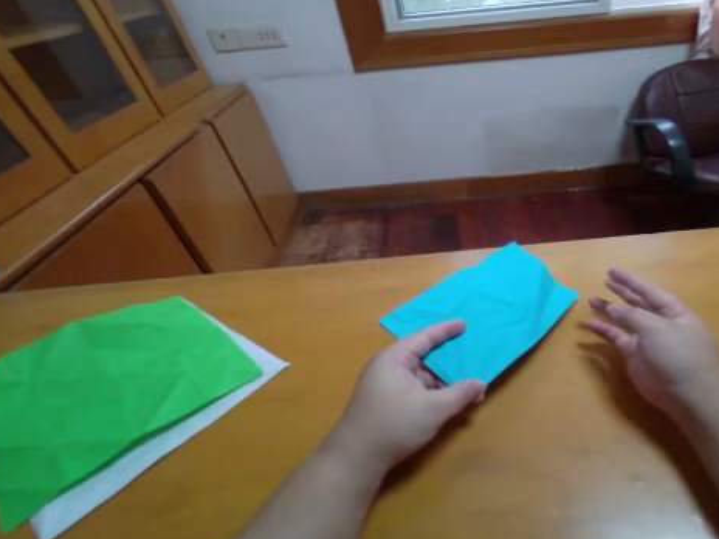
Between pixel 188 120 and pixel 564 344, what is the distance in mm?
1262

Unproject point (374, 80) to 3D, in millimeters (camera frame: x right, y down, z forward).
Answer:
(48, -891, 1607)

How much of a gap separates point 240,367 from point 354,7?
1.46 metres

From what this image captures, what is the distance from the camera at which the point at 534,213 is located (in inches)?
72.54

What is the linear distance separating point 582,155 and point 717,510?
1.80 meters

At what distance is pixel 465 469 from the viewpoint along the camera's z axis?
394 millimetres

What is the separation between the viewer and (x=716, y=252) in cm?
55.1

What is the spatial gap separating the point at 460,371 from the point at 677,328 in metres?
0.17

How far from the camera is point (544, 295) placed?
46.3cm

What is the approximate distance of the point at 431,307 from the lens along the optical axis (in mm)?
420

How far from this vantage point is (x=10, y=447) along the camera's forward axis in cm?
49.3

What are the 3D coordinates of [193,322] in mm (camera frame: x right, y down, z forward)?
(-170, 69, 580)

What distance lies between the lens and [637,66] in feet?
4.87

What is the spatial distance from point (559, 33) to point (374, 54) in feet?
2.09

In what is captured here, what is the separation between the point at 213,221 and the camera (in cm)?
133.0

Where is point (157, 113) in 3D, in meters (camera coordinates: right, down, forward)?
(-0.534, -0.557, 1.321)

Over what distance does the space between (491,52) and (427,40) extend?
0.24m

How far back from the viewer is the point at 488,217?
187.5cm
